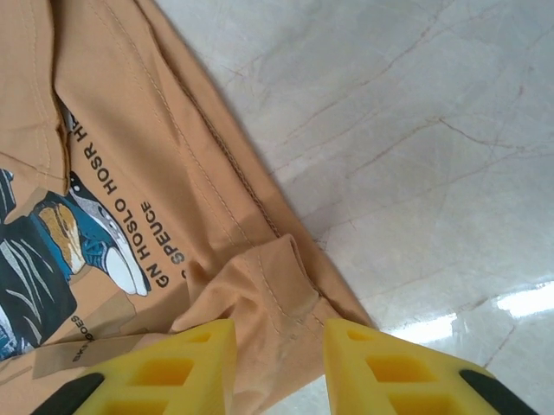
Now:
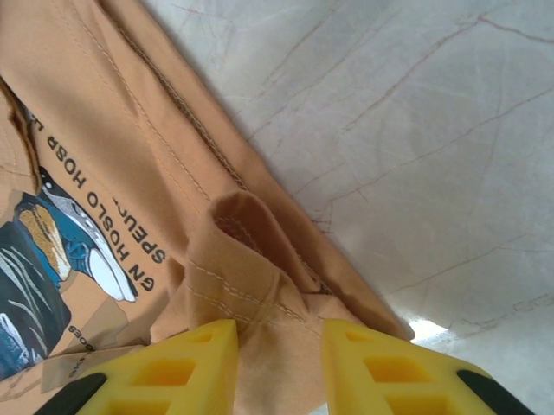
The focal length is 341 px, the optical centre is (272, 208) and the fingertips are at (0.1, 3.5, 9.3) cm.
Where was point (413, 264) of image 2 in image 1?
[384, 278]
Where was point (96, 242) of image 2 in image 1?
[117, 242]
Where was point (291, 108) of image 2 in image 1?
[306, 156]
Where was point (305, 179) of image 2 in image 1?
[311, 208]
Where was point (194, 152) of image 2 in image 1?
[225, 178]
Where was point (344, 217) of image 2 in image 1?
[337, 239]
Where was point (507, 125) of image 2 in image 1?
[452, 189]
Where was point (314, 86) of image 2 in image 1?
[326, 144]
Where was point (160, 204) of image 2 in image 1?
[189, 216]
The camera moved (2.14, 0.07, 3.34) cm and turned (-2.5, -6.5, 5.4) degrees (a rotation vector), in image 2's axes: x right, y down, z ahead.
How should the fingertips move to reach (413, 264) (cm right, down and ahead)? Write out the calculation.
Same point in image 1: (384, 278)
Lens distortion: small
Corrected for the turn = (384, 278) rotated by (2.5, 6.5, -5.4) degrees = (433, 252)
Disparity in x = 433 - 413 = 20 px
Pixels from centre = 433 - 272 = 161 px
Depth = (focal length × move right - pixels from centre × move ahead) / disparity = (341 × 2.14 - 161 × 3.34) / 20 = (729.74 - 537.74) / 20 = 192 / 20 = 9.6 cm
Right of the camera = (x - centre x) × depth / focal length = (413 - 272) × 9.6 / 341 = 4.0 cm
Down from the camera = (y - centre y) × depth / focal length = (264 - 208) × 9.6 / 341 = 1.6 cm
From the fingertips = (right, down, depth) - fingertips = (4.0, 1.6, 9.6) - (0.1, 3.5, 9.3) = (3.9, -1.9, 0.3) cm
Would closing now pinch that exact spot? maybe
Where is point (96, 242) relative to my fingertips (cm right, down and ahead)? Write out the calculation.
Same point in image 1: (117, 242)
Lens distortion: small
Corrected for the turn = (117, 242) rotated by (2.5, 6.5, -5.4) degrees = (165, 238)
Disparity in x = 165 - 96 = 69 px
Pixels from centre = 165 - 272 = -107 px
Depth = (focal length × move right - pixels from centre × move ahead) / disparity = (341 × 2.14 - (-107) × 3.34) / 69 = (729.74 - (-357.38)) / 69 = 1087.12 / 69 = 15.8 cm
Right of the camera = (x - centre x) × depth / focal length = (96 - 272) × 15.8 / 341 = -8.2 cm
Down from the camera = (y - centre y) × depth / focal length = (242 - 208) × 15.8 / 341 = 1.6 cm
From the fingertips = (right, down, depth) - fingertips = (-8.2, 1.6, 15.8) - (0.1, 3.5, 9.3) = (-8.3, -1.9, 6.5) cm
Would closing now pinch that exact spot? no
